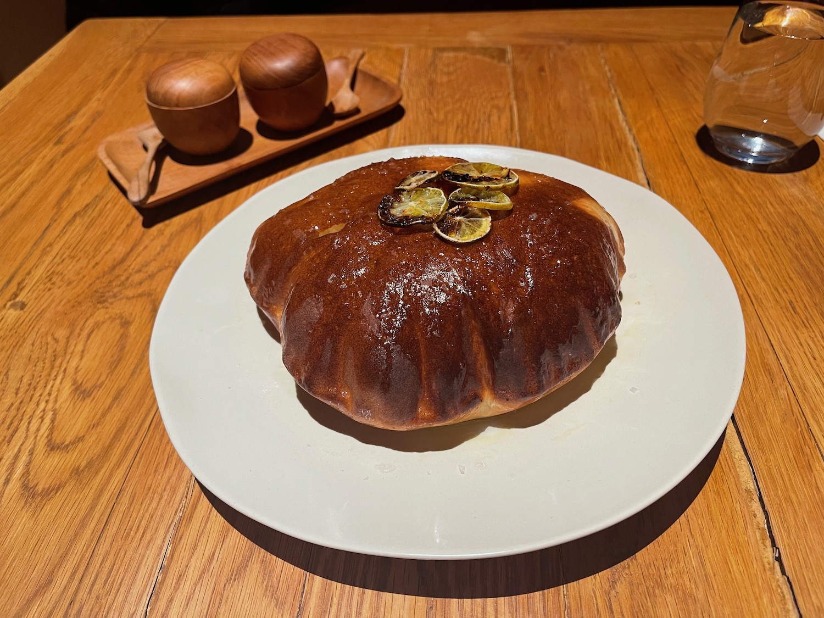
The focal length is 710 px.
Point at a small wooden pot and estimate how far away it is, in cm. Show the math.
Location: (284, 81)
Opposite edges: (267, 36), (303, 128)
Span in the image = sqrt((303 - 267)^2 + (128 - 36)^2) = 99 px
Actual span ≈ 7.4 cm
Distance from the camera = focal length * actual span / span in the image = 710 * 7.4 / 99 = 53.1 cm
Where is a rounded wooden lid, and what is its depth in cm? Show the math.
Location: (189, 83)
Opposite edges: (146, 88), (233, 79)
Span in the image = sqrt((233 - 146)^2 + (88 - 79)^2) = 87 px
Actual span ≈ 6.3 cm
Distance from the camera = focal length * actual span / span in the image = 710 * 6.3 / 87 = 51.4 cm
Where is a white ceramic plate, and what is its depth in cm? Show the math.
Location: (458, 462)
Opposite edges: (166, 417), (742, 376)
Span in the image = sqrt((742 - 166)^2 + (417 - 376)^2) = 577 px
Actual span ≈ 28.8 cm
Distance from the camera = focal length * actual span / span in the image = 710 * 28.8 / 577 = 35.4 cm
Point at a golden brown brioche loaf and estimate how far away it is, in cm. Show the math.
Location: (436, 298)
Opposite edges: (255, 301), (614, 295)
Span in the image = sqrt((614 - 255)^2 + (301 - 295)^2) = 359 px
Actual span ≈ 17.9 cm
Distance from the camera = focal length * actual span / span in the image = 710 * 17.9 / 359 = 35.4 cm
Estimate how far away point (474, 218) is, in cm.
36.1
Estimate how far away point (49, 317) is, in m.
0.45
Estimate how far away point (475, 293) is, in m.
0.35
